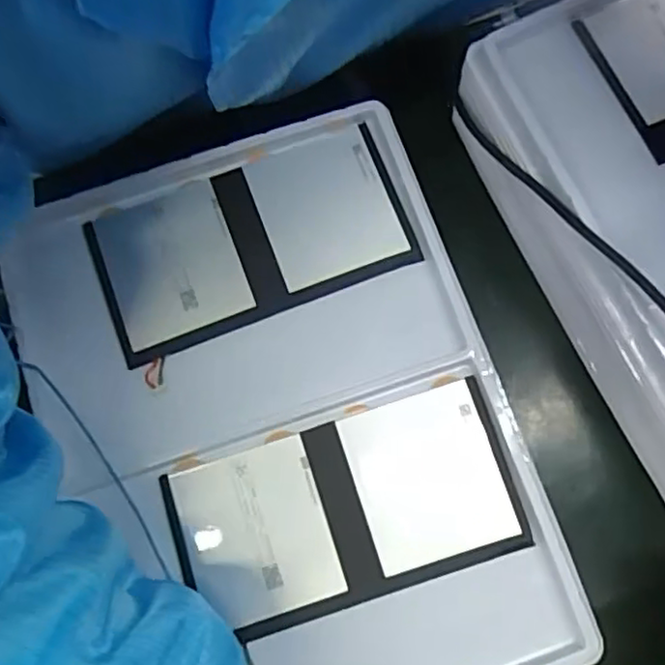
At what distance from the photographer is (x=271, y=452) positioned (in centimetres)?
34.9

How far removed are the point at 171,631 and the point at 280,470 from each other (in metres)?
0.10

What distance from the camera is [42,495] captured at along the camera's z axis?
0.28 m

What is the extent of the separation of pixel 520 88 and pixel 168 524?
0.956 feet

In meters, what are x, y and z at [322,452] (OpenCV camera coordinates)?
(-0.005, 0.064, 0.349)

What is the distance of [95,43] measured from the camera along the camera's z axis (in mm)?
263

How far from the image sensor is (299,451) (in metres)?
0.35

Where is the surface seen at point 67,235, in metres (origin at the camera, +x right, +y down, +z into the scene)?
(-0.154, -0.056, 0.383)

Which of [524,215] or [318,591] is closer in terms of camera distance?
[318,591]

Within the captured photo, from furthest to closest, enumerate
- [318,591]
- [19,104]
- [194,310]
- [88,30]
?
[194,310]
[318,591]
[19,104]
[88,30]

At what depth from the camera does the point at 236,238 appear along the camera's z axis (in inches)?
14.90

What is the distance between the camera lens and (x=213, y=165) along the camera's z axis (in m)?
0.38

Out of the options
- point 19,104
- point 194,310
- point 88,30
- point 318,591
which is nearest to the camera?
point 88,30

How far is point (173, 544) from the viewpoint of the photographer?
0.34m

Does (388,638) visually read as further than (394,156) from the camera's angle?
No

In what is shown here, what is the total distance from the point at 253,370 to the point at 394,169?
5.58 inches

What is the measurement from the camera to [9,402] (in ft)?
0.91

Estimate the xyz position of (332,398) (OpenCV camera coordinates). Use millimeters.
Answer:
(0, 36, 359)

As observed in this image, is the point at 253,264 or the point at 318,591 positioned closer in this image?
the point at 318,591

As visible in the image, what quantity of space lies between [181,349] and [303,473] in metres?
0.10

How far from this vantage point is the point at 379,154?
385mm

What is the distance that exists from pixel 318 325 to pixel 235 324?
46 mm

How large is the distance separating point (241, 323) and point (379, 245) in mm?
113
